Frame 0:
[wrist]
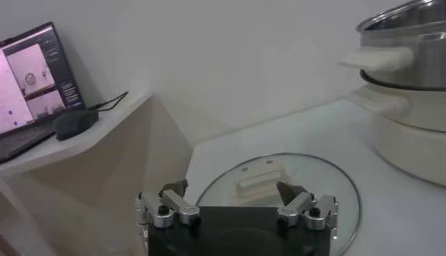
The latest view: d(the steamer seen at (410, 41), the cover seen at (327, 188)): 23.5 centimeters.
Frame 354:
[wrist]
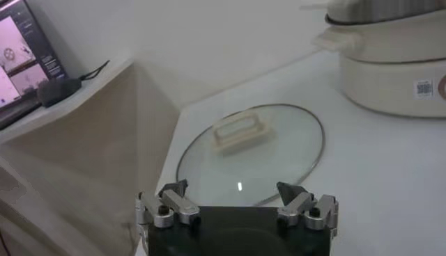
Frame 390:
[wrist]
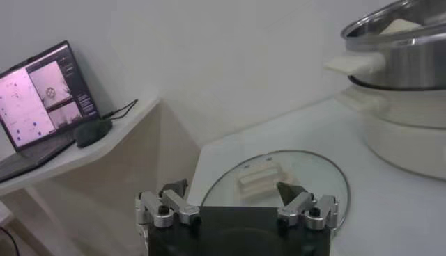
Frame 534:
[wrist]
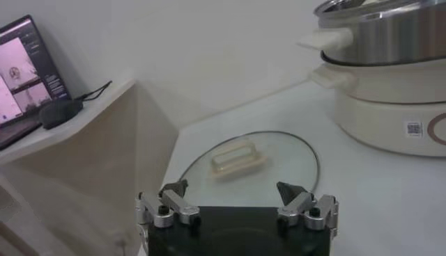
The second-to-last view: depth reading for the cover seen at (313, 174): 43.5 centimeters.
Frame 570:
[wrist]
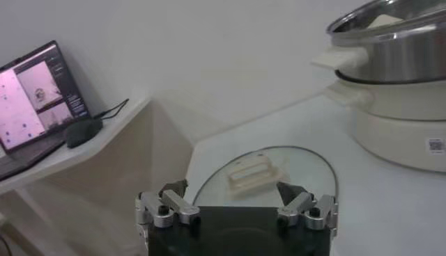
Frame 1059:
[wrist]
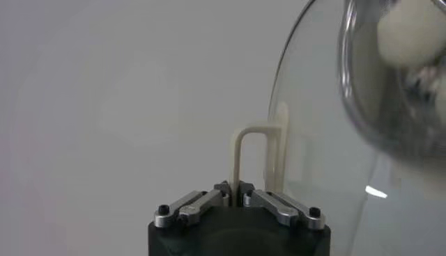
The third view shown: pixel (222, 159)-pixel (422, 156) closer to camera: Pixel (422, 156).
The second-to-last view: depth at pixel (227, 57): 65.9 centimeters.
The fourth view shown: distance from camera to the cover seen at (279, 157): 44.0 centimeters.
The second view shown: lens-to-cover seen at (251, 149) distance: 42.0 centimeters.
